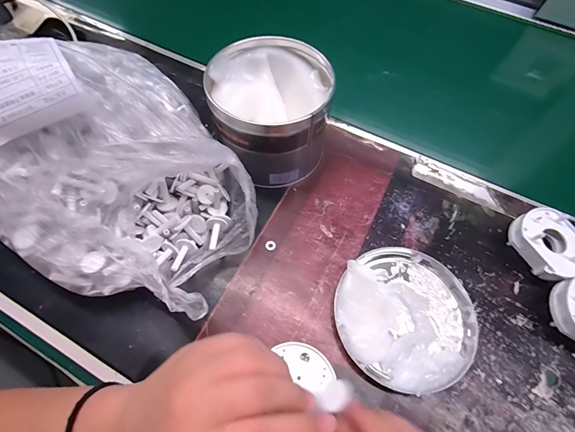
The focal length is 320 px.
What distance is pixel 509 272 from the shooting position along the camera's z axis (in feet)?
1.075

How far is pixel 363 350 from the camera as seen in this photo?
10.83 inches

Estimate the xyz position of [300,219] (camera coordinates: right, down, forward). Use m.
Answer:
(0.014, 0.004, 0.348)

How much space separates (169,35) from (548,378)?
3.427 feet

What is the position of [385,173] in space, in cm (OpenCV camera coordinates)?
(11.8, -5.1, 38.2)

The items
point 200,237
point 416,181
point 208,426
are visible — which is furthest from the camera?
point 416,181

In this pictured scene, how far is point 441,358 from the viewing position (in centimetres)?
28.4

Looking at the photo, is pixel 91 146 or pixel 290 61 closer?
pixel 91 146

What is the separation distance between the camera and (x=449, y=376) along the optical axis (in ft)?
0.905

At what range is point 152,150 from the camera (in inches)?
10.14

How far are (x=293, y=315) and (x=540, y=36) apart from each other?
67.6 cm

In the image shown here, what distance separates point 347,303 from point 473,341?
0.117 m

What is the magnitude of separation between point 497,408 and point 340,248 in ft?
0.625

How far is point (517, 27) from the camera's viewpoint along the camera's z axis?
22.74 inches

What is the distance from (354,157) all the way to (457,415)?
0.914 feet

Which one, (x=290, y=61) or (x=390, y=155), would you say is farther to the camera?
(x=390, y=155)

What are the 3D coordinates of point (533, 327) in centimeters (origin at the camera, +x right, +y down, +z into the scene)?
(23.6, 10.7, 30.3)

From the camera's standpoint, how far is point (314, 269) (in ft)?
1.062

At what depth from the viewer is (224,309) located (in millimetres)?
302

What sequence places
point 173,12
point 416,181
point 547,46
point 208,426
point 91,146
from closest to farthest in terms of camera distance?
point 208,426 → point 91,146 → point 416,181 → point 547,46 → point 173,12

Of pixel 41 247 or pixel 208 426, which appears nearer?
pixel 208 426

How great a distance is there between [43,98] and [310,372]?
0.948 ft

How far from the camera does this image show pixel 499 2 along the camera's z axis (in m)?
0.640
